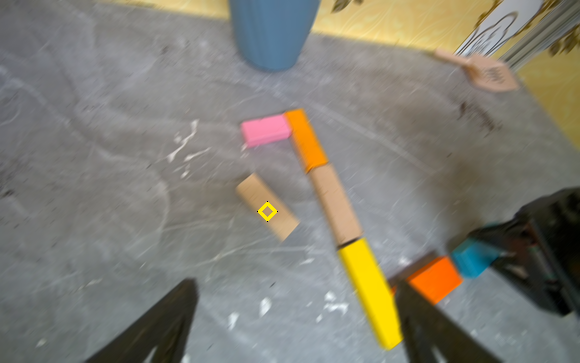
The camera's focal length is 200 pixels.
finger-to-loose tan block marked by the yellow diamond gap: 12.5 cm
